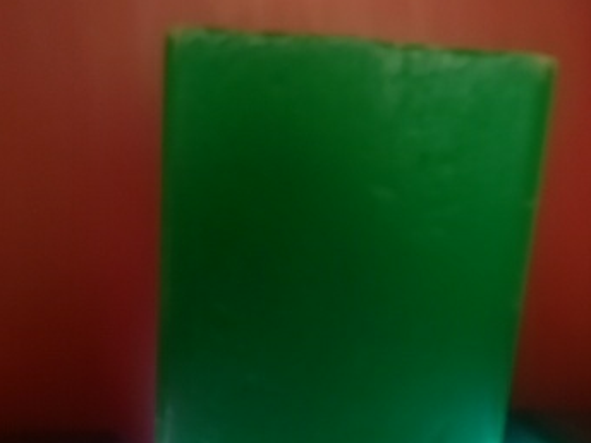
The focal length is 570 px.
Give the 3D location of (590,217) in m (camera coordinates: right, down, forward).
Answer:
(0.047, -0.001, 0.089)

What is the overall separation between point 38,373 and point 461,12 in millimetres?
86

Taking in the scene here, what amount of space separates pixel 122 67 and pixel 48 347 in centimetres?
4.5

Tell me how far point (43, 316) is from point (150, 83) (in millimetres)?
40

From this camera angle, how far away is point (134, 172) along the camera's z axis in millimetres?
86

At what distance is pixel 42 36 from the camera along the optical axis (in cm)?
8.5

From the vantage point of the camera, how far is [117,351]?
8.8 centimetres

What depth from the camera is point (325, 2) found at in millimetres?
85

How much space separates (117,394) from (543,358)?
69 millimetres

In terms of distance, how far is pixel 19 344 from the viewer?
0.287ft

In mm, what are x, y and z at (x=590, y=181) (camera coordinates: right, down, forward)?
(46, -7, 89)

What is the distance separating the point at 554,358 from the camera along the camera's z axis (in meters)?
0.091

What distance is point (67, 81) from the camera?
0.085 metres

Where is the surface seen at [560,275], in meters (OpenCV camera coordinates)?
(0.043, 0.009, 0.090)

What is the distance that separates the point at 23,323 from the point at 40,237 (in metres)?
0.014

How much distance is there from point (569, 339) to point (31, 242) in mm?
87

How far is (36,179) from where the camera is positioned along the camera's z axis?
0.281ft

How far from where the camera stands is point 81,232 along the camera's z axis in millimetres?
86
